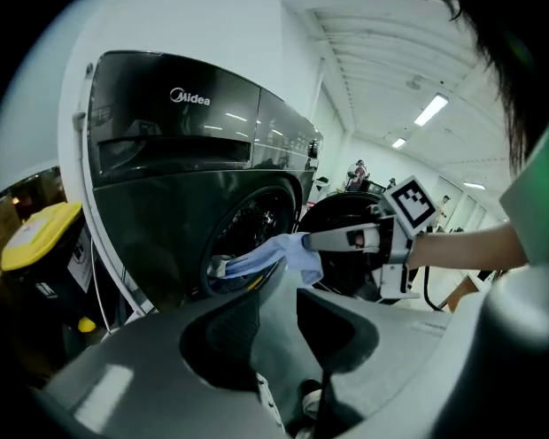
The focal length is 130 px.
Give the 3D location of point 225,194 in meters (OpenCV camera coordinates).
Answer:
(-0.077, -0.040, 0.203)

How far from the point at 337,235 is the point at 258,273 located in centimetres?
42.0

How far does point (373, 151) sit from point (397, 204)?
5803 millimetres

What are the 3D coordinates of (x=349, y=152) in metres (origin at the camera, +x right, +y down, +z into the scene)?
(2.837, -2.587, 4.420)

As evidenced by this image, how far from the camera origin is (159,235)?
0.142 meters

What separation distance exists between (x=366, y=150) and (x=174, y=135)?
232.70 inches

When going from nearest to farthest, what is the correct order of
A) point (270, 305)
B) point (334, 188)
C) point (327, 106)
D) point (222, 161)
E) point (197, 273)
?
1. point (222, 161)
2. point (197, 273)
3. point (270, 305)
4. point (327, 106)
5. point (334, 188)

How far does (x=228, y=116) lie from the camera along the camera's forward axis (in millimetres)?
144

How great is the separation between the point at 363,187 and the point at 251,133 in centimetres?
303.3

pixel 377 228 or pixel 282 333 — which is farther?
pixel 282 333

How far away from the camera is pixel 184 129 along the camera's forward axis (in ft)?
0.376

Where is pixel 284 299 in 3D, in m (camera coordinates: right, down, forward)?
(0.061, 0.492, 0.740)

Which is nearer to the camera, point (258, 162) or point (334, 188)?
point (258, 162)

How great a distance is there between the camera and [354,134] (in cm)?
419.8

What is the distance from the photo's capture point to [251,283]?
46.2 cm

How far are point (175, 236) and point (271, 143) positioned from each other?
0.216 meters

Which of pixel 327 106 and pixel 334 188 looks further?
pixel 334 188

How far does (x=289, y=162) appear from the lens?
0.295m

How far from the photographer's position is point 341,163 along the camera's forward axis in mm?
4613

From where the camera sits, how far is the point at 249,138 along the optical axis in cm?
18.3

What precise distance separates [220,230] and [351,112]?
4603 millimetres

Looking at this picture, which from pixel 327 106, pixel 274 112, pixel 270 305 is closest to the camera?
pixel 274 112

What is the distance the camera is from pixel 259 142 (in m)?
0.200
